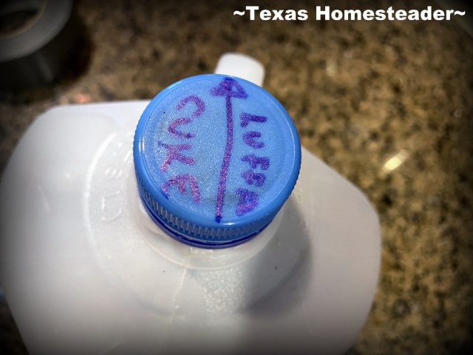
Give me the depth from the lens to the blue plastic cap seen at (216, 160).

18.9 cm

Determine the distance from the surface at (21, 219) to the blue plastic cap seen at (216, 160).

8.4 cm

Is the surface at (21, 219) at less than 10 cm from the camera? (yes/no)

no

